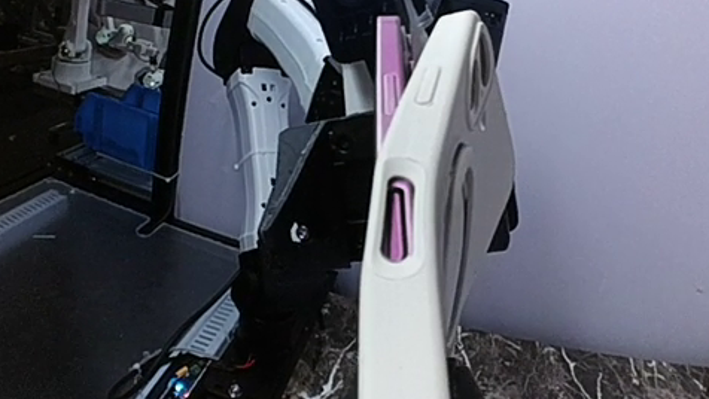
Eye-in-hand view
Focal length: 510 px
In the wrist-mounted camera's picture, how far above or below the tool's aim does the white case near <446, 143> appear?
1.6 inches up
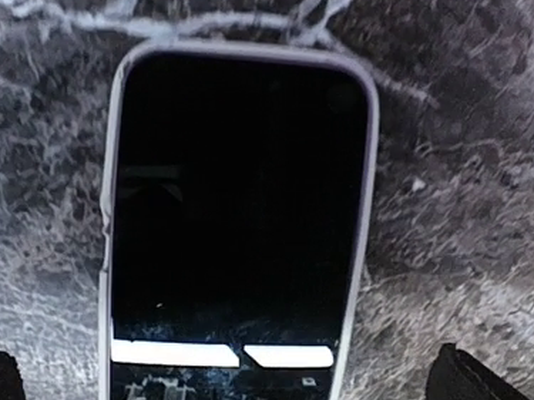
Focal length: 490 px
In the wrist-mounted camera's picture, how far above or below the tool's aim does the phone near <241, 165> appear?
0.8 inches up
